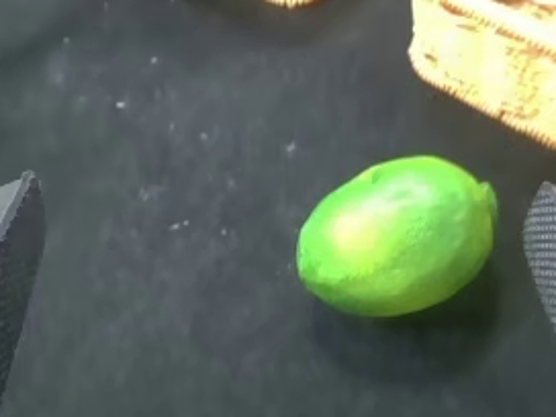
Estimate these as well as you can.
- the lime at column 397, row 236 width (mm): 60
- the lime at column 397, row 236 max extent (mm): 85
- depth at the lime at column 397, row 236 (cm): 25.6
